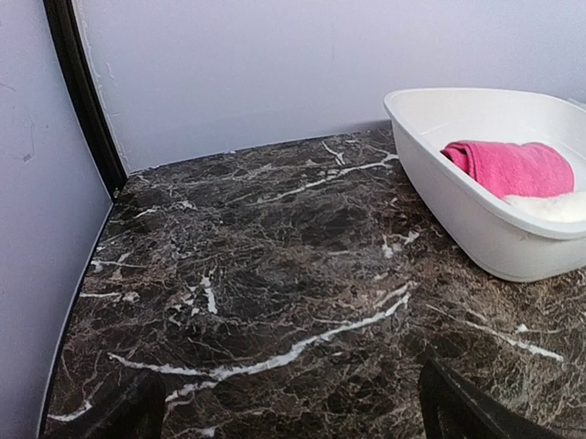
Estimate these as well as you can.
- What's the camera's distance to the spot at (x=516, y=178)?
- 20.8 centimetres
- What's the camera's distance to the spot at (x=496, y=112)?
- 35.8 centimetres
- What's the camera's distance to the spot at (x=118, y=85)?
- 37.5 centimetres
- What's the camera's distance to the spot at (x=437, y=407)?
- 7.7 centimetres
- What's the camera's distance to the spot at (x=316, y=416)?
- 15.5 centimetres
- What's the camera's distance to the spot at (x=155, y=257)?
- 27.5 centimetres
